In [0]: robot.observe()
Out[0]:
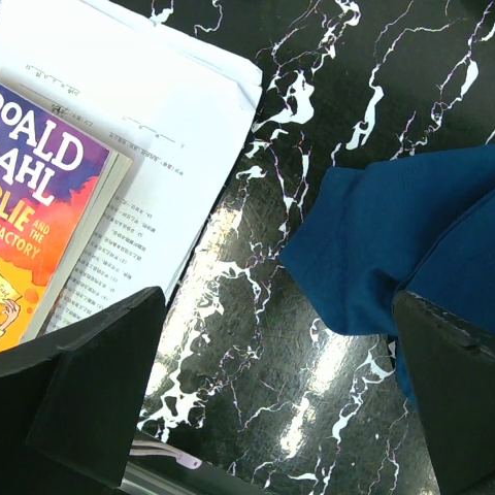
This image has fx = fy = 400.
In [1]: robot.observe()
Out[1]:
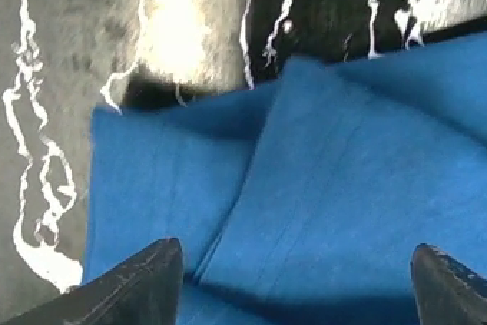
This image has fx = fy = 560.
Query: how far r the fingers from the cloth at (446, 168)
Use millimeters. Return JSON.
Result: {"estimate_mm": 62}
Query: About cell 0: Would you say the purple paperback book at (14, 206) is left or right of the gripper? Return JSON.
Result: {"estimate": "left"}
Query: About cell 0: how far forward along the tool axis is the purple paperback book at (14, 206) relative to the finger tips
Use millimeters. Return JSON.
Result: {"estimate_mm": 122}
